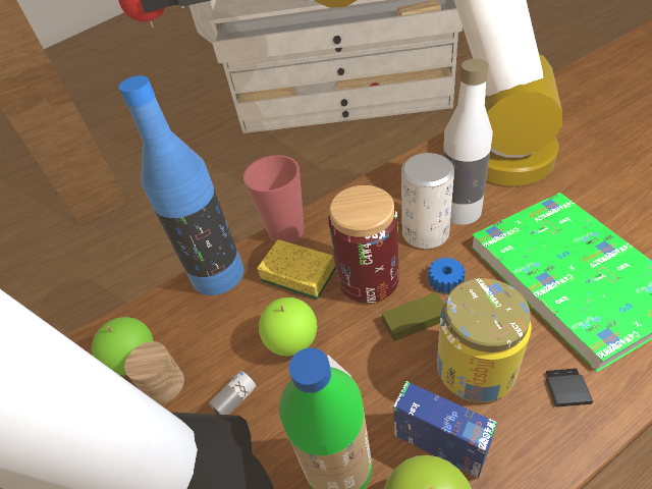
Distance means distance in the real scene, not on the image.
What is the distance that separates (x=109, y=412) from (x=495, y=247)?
20.73 inches

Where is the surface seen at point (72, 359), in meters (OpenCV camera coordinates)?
(-0.122, 0.055, 0.244)

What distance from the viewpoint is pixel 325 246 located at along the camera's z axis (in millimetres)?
734

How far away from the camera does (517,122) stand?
69.9 centimetres

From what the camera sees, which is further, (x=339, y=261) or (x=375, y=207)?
(x=339, y=261)

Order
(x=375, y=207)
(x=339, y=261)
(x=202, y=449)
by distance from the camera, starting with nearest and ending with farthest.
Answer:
(x=202, y=449), (x=375, y=207), (x=339, y=261)

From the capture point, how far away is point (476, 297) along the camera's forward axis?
501 millimetres

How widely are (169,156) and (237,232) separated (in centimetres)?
118.9

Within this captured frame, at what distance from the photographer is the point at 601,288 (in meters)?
0.599

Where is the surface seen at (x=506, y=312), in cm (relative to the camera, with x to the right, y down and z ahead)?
(17.4, 6.5, 48.6)

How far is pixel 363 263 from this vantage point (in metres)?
0.592

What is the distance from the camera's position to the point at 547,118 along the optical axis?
68.6 cm

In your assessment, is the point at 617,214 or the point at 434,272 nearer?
the point at 434,272

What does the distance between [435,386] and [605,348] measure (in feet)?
0.613

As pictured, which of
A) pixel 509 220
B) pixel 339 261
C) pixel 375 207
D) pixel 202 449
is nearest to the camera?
pixel 202 449

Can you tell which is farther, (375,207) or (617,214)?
(617,214)

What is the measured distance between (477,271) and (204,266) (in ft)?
1.175

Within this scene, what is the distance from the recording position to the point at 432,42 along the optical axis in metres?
1.853

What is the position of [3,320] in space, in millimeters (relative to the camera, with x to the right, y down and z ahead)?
(-127, 30, 199)

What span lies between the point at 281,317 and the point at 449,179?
0.265 metres

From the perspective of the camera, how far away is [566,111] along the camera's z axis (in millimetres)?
880

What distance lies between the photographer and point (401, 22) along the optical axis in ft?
5.463

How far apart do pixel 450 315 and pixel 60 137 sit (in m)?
1.555
